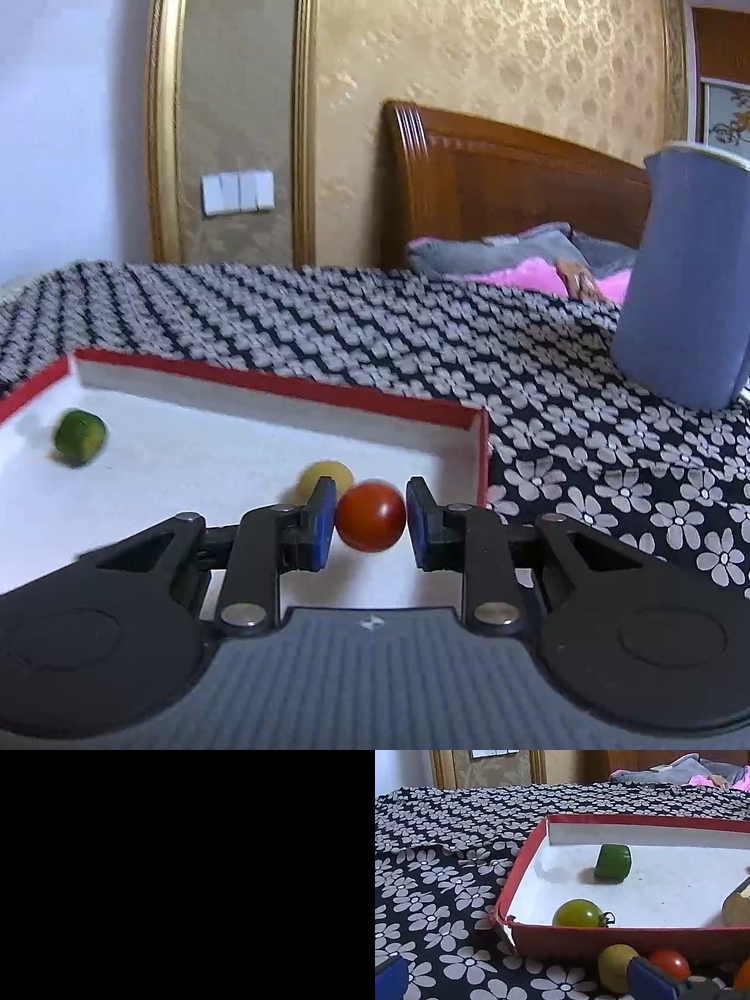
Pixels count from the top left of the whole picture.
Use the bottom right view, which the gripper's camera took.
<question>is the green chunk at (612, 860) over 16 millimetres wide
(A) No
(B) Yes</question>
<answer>B</answer>
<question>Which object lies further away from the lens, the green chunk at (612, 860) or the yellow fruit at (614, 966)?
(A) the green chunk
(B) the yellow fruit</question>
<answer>A</answer>
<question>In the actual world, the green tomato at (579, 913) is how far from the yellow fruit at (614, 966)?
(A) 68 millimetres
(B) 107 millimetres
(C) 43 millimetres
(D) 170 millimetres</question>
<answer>C</answer>
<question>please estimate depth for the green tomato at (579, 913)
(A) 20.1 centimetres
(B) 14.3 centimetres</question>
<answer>A</answer>
